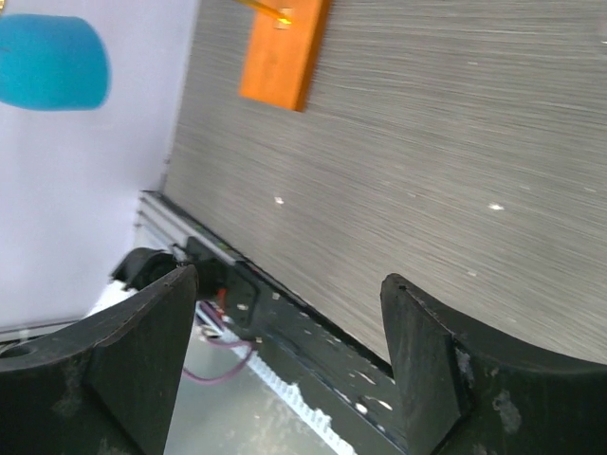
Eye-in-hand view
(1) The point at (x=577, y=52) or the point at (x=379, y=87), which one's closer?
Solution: the point at (x=577, y=52)
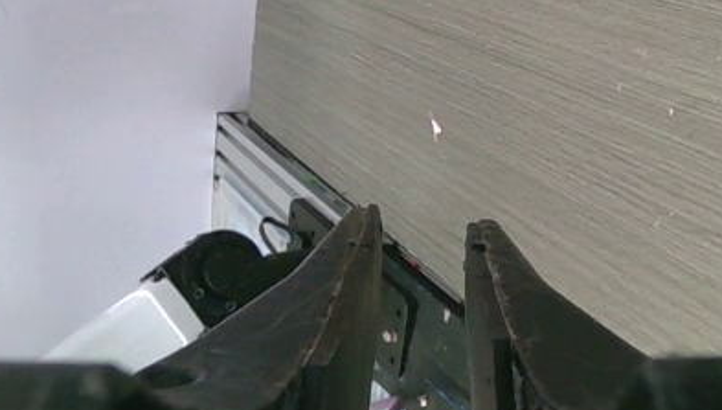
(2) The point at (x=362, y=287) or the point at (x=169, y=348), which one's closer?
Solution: the point at (x=362, y=287)
